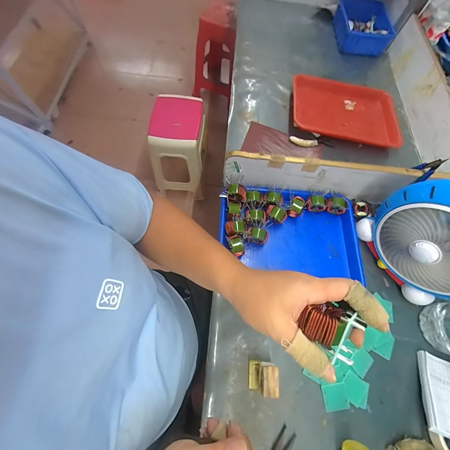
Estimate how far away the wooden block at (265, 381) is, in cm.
41.0
